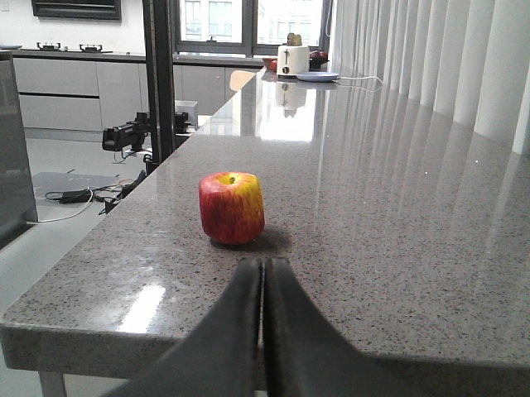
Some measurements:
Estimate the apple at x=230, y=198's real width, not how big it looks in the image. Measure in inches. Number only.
2.4
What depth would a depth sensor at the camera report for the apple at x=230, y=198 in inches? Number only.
15.2
